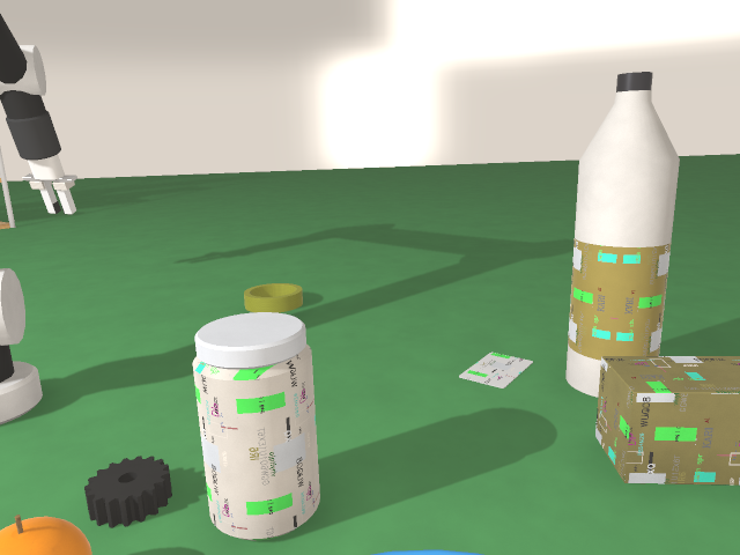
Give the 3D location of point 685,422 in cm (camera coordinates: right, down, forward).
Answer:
(23.0, 10.6, 40.5)

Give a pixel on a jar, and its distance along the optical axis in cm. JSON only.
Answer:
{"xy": [257, 423], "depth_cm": 34.5}

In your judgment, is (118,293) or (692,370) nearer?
(692,370)

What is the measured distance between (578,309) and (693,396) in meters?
0.171

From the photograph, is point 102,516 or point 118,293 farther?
point 118,293

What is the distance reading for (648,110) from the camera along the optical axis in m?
0.505

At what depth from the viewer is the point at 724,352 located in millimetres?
661

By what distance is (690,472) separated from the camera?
41.4 cm

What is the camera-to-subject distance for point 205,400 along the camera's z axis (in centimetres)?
35.1

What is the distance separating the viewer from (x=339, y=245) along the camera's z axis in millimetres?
1391

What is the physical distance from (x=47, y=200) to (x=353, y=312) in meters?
0.614

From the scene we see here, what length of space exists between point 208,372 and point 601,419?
1.074 ft

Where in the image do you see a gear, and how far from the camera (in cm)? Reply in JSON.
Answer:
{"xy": [128, 491], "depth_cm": 39.5}

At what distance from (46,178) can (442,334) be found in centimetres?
74.7

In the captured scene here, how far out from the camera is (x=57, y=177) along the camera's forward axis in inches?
38.39

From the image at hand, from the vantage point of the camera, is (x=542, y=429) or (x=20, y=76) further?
(x=20, y=76)

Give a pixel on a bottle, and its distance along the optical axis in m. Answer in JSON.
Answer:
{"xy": [621, 236], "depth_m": 0.513}

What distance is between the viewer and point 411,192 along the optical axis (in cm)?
266.1

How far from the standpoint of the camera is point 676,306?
32.82 inches

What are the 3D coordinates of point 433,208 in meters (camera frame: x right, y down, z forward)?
(0.233, -0.254, 2.045)
